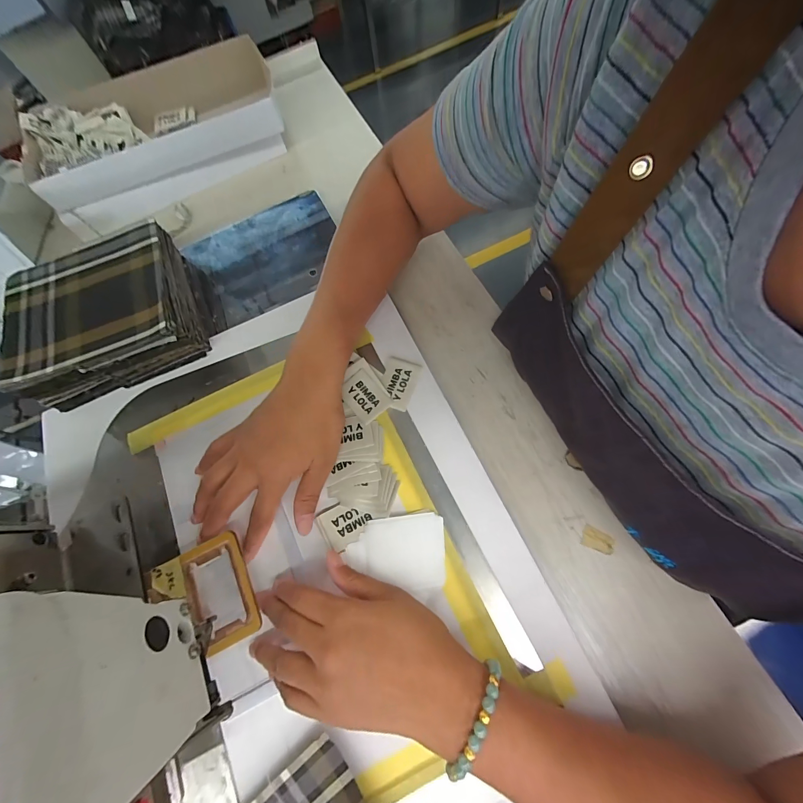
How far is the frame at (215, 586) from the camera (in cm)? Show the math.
Endpoints: (203, 542), (235, 644)
Real size ≈ 8.6 cm
Apparent size = √((235 - 203)² + (644 - 542)²) = 107 px
Focal length ≈ 340 px
Depth = focal length · real size / apparent size = 340 · 8.6 / 107 = 27.3 cm
